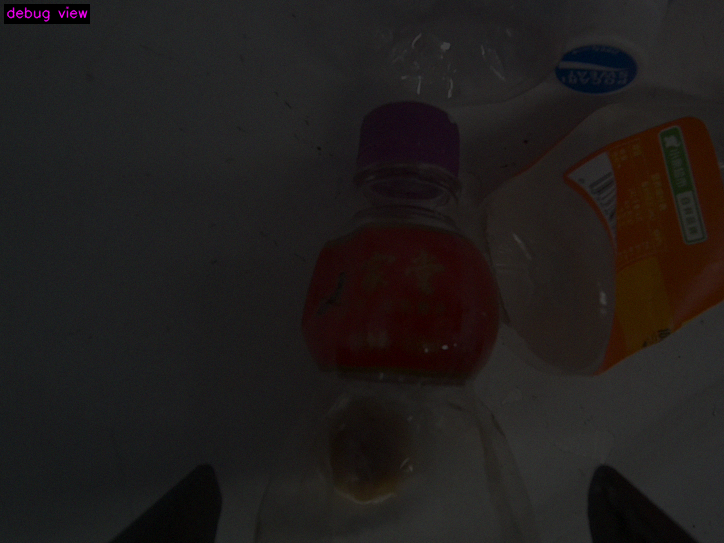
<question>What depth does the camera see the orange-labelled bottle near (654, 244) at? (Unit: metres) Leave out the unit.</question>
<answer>0.126</answer>
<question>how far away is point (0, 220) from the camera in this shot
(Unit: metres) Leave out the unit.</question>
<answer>0.119</answer>
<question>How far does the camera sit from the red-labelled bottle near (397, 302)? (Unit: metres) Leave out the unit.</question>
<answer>0.089</answer>
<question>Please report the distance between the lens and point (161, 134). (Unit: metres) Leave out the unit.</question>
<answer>0.123</answer>
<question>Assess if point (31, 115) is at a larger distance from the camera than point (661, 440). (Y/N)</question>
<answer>N.</answer>
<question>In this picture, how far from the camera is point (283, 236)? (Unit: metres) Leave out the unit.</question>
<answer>0.130</answer>
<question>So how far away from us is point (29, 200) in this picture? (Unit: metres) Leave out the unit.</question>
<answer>0.119</answer>
